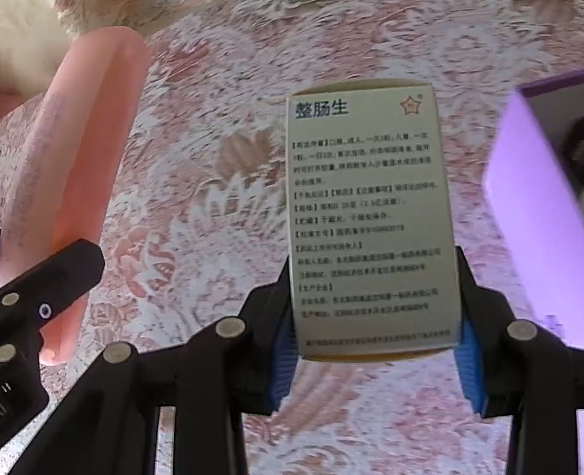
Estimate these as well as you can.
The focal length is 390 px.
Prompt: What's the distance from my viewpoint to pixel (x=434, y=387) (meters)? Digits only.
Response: 0.241

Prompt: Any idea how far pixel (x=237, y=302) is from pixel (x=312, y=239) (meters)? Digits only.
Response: 0.219

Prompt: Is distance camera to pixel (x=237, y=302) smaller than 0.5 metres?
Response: yes

